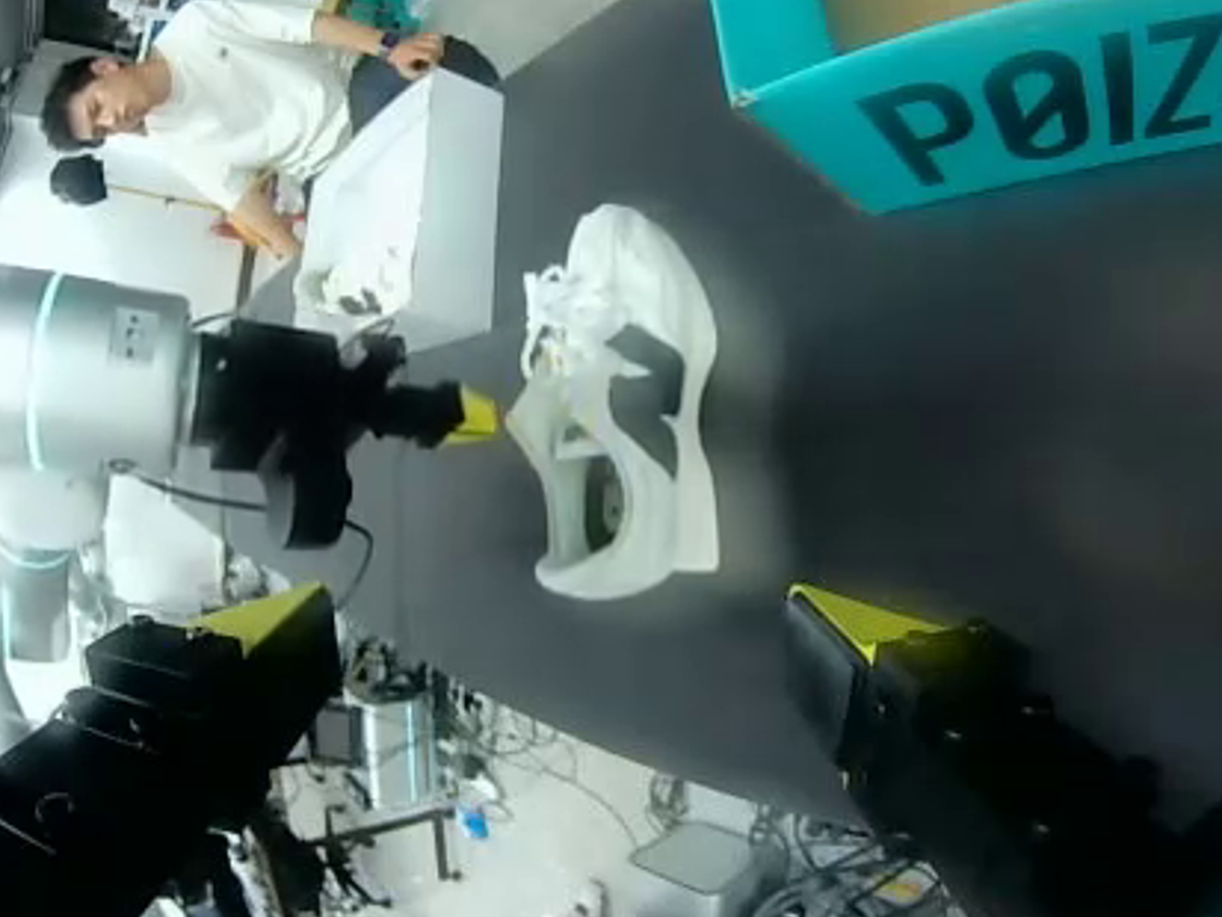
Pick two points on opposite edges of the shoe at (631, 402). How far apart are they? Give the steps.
Physical size ≈ 12.4 cm
Opposite edges: (519, 402), (699, 402)
Size in pixels = 699 − 519 = 180 px
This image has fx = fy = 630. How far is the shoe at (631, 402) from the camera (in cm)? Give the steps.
Depth = focal length × physical size / size in pixels = 630 × 12.4 / 180 = 43.4 cm
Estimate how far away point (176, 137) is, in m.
1.24
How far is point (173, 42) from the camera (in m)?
1.08
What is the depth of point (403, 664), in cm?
201.3
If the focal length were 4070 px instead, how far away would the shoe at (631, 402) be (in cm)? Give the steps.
Depth = focal length × physical size / size in pixels = 4070 × 12.4 / 180 = 280.4 cm
